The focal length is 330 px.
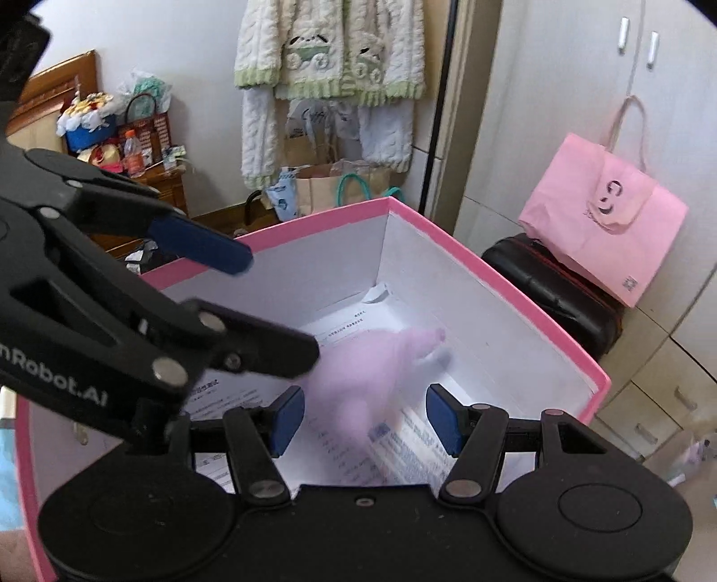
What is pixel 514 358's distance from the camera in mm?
198

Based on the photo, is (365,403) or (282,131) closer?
(365,403)

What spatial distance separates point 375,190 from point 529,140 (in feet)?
1.838

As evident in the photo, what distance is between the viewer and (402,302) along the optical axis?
0.938 feet

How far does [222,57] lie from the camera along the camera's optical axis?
973mm

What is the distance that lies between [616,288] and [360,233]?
55.9 cm

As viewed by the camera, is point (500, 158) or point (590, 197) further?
point (500, 158)

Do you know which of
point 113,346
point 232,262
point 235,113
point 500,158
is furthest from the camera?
point 235,113

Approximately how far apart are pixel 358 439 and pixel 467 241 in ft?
2.889

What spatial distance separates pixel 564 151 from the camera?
0.555 m

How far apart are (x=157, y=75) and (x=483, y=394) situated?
4.931 feet

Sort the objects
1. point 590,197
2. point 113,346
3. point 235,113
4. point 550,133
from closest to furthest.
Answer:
point 113,346
point 590,197
point 550,133
point 235,113

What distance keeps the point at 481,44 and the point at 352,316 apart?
0.947 m

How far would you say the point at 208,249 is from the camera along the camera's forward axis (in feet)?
0.498

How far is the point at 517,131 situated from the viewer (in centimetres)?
67.3

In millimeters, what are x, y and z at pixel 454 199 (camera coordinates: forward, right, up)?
(1070, 312, 404)

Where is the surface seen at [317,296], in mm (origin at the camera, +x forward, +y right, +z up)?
(273, -38, 17)

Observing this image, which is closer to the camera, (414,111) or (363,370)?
(363,370)

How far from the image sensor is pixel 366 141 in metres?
1.071

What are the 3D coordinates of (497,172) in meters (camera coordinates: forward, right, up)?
(0.776, 0.356, 0.384)

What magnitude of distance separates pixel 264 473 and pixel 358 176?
42.27 inches

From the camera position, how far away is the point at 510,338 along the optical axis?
197 mm

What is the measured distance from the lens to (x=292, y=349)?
111 millimetres
